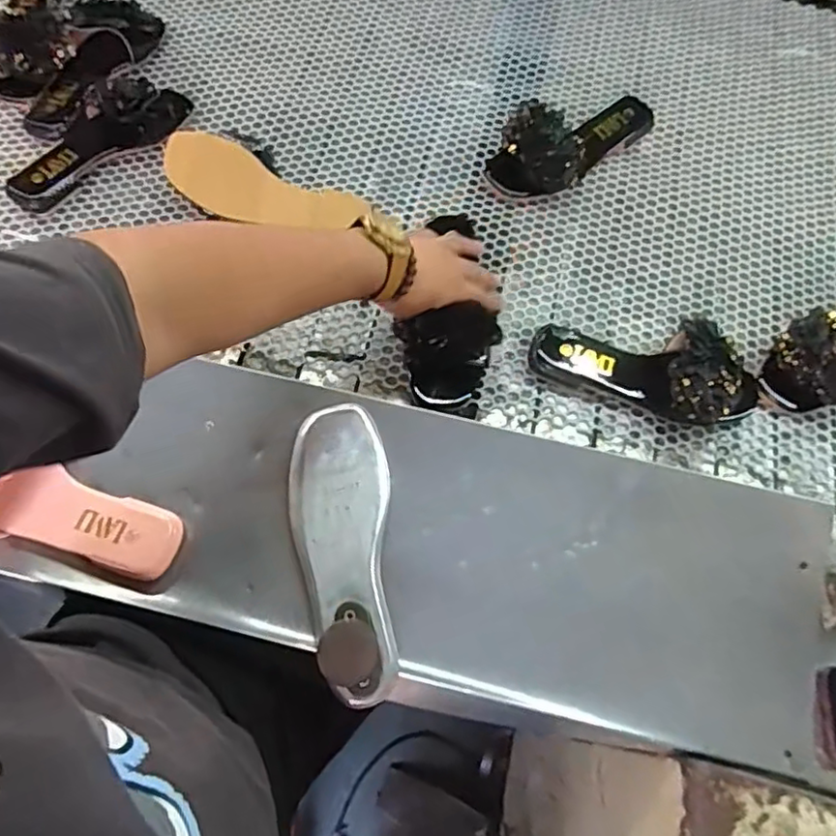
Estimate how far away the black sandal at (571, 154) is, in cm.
79.5
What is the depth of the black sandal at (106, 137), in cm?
77.6
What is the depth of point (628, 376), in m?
0.650
